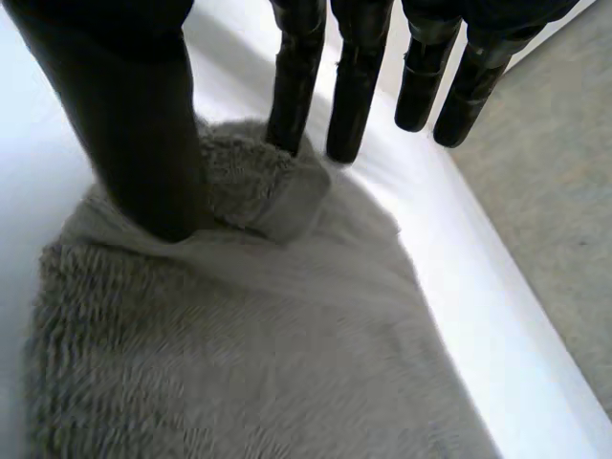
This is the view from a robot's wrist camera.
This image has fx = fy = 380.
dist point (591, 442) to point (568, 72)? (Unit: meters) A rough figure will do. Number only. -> 0.59
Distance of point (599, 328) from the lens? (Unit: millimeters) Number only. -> 529
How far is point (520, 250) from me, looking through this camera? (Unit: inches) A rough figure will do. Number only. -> 25
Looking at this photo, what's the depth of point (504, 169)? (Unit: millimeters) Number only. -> 693
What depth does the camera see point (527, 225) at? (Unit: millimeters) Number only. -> 637
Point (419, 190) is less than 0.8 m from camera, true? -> Yes
